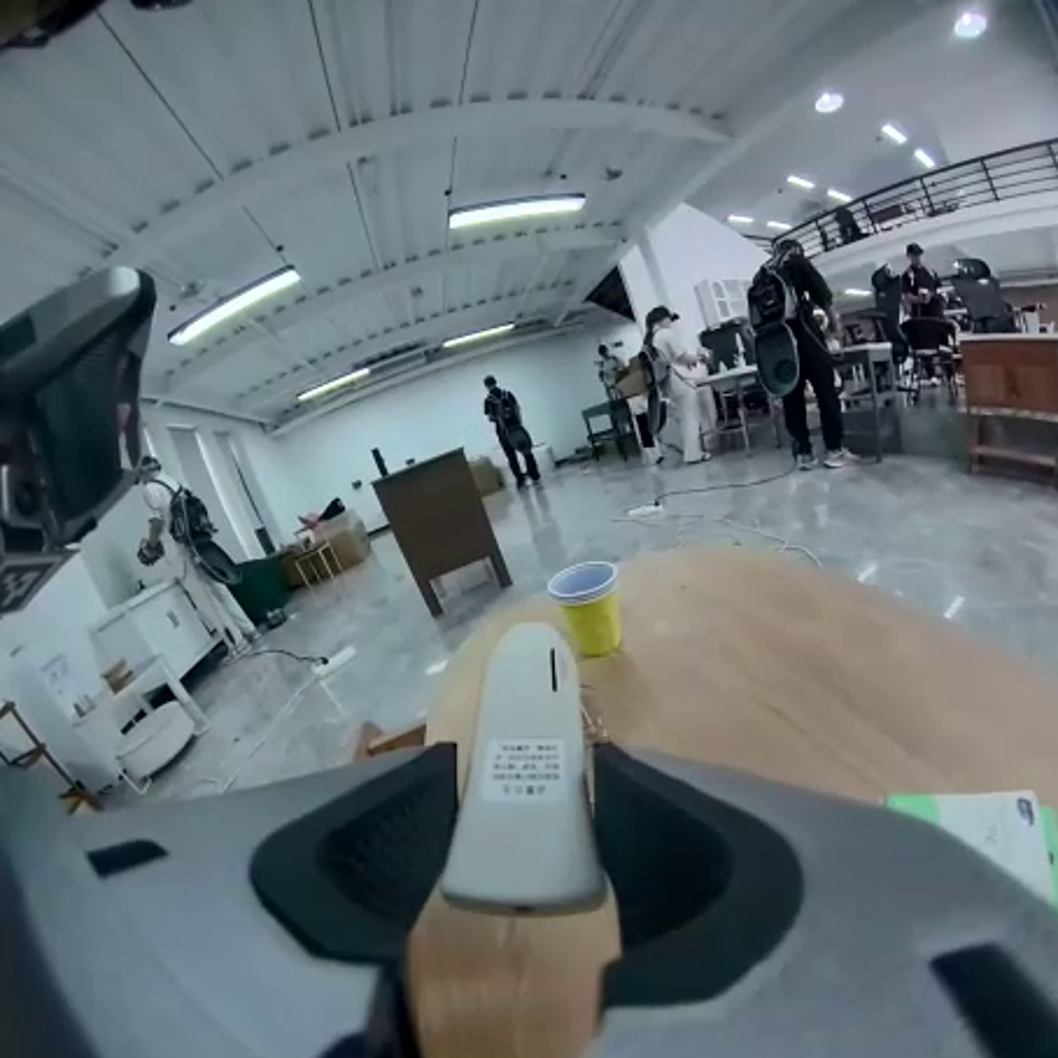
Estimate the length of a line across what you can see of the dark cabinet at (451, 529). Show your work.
True size ≈ 46.5 cm
Endpoints: (400, 552), (486, 515)
Apparent size = √((486 − 400)² + (552 − 515)²) = 94 px
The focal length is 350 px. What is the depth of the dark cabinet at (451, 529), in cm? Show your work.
Depth = focal length × true size / apparent size = 350 × 46.5 / 94 = 173.1 cm
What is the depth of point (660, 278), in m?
2.977
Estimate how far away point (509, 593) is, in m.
1.787
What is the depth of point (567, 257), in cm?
353.2
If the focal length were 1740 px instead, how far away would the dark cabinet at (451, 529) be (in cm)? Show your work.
Depth = focal length × true size / apparent size = 1740 × 46.5 / 94 = 860.7 cm
